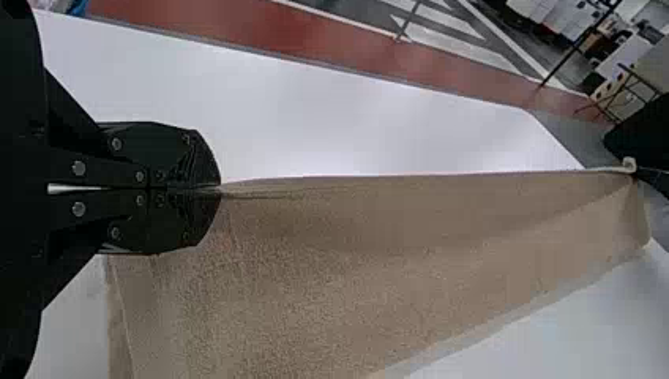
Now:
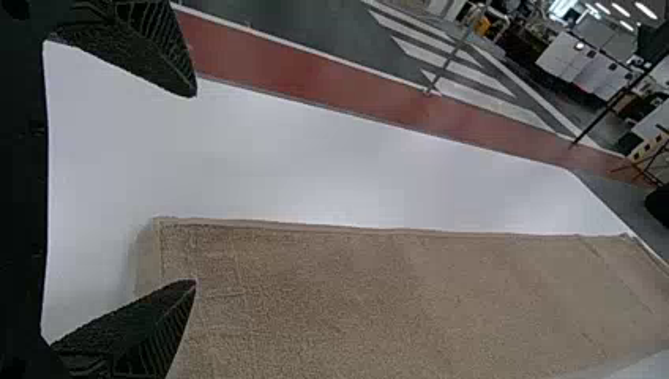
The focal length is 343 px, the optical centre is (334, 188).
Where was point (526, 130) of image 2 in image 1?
[496, 74]
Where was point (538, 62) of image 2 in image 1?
[509, 3]
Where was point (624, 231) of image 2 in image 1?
[578, 167]
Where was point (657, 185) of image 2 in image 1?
[615, 122]
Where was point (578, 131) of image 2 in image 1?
[545, 73]
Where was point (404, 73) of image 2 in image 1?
[373, 20]
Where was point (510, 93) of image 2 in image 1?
[480, 37]
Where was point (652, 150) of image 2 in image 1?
[613, 89]
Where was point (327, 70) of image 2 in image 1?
[293, 19]
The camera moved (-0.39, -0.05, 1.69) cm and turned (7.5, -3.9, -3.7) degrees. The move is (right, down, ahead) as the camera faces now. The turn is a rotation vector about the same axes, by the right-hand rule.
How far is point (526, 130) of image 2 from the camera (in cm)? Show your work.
Match in image 1: (496, 74)
Lens distortion: small
Corrected for the turn = (496, 74) rotated by (-7.5, 3.9, 3.7) degrees = (525, 130)
Disparity in x = 525 − 526 = -1 px, too small to triangulate
Depth ≈ 425.1 cm
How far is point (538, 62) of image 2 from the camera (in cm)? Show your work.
Match in image 1: (509, 3)
Lens distortion: small
Corrected for the turn = (509, 3) rotated by (-7.5, 3.9, 3.7) degrees = (538, 64)
Disparity in y = 64 − 62 = 2 px, too small to triangulate
Depth ≈ 725.4 cm
